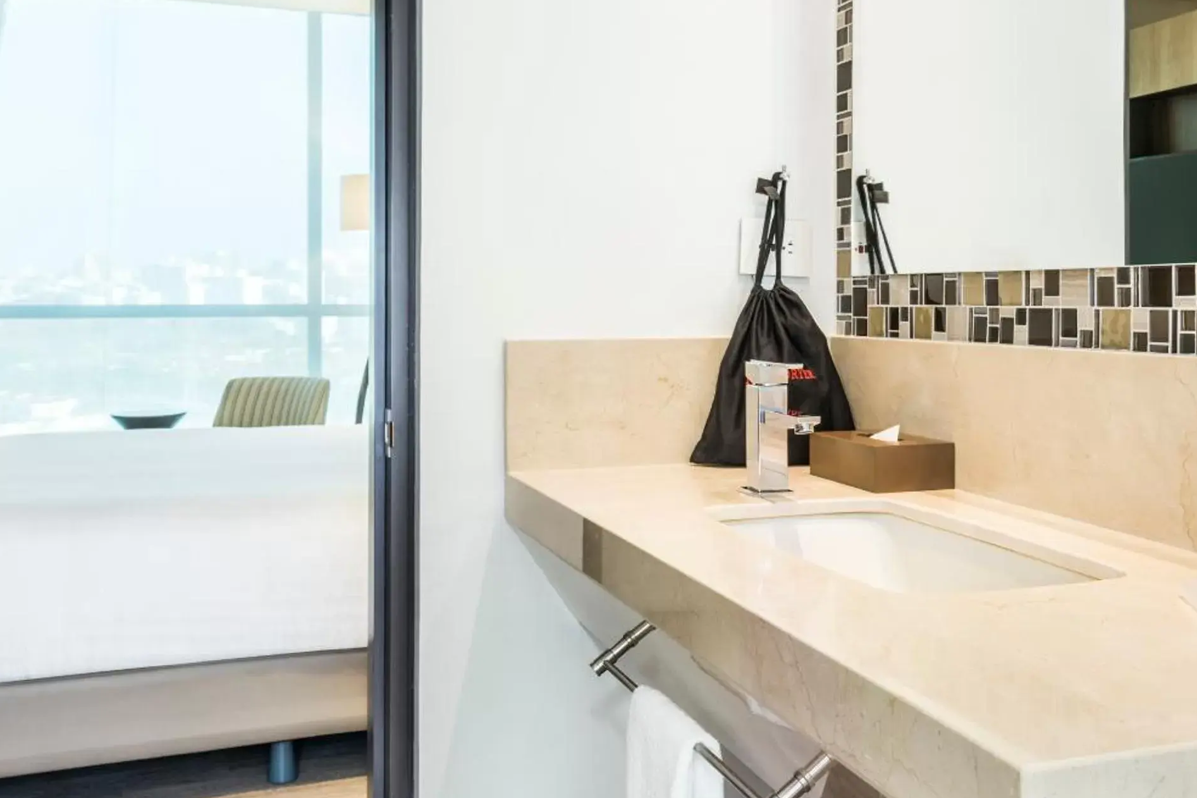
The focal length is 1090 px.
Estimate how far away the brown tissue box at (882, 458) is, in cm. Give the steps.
Opposite edges: (810, 461), (954, 465)
Physical span ≈ 19.9 cm
Apparent span = √((954 - 810)² + (465 - 461)²) = 144 px
Distance = focal length × physical span / apparent span = 1090 × 19.9 / 144 = 150.6 cm
